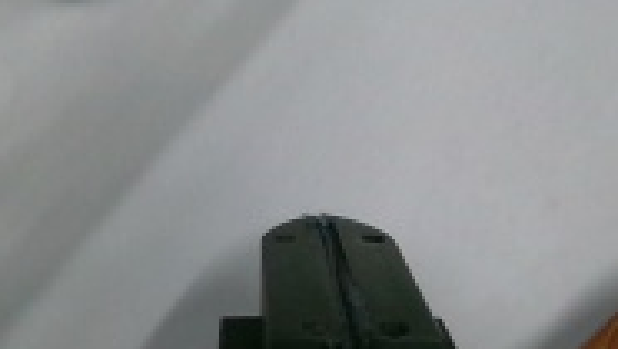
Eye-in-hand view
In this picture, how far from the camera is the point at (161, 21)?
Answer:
13.7 centimetres
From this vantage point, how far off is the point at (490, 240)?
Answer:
12.2 centimetres
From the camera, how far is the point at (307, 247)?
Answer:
9.3 centimetres
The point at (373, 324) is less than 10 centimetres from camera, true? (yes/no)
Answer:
yes
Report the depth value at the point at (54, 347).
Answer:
10.7 centimetres
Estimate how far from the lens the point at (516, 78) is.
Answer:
13.8 centimetres
